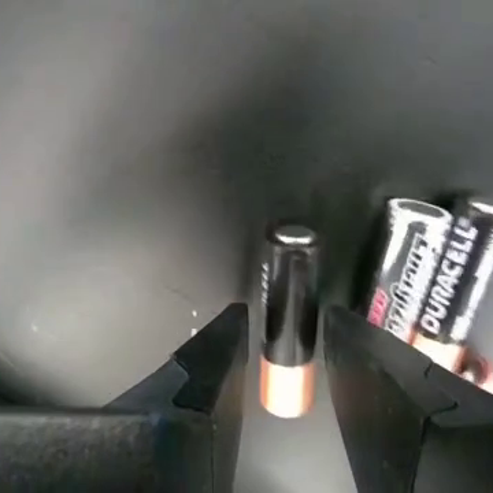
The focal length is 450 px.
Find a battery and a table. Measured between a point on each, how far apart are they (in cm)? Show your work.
Battery: at (286, 318), depth ≈ 10.3 cm
Table: at (78, 178), depth ≈ 10.4 cm
Gap across the image ≈ 5.9 cm
Depth gap = 10.4 - 10.3 = 0.1 cm
Total distance = √(gap across the image² + depth gap²) = √(5.9² + 0.1²) = 5.9 cm
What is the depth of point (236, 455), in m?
0.09
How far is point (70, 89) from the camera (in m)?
0.10
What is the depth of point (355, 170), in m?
0.10
